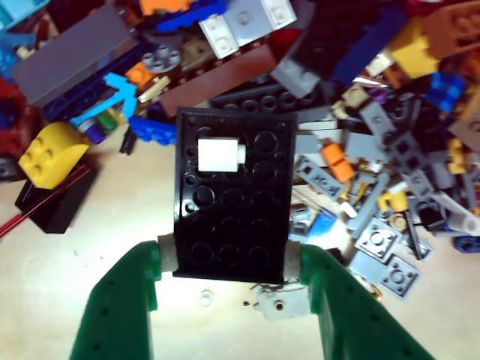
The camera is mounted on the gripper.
If a robot planned a grasp for the black studded plate at pixel <230, 214> assuming it was the size of the yellow brick at pixel <57, 148>, would it underestimate or overestimate the object's width?
Underestimate.
If your backpack had only a little room left, which would be harder to squeeze in: the yellow brick at pixel <57, 148> or the black studded plate at pixel <230, 214>?
The black studded plate.
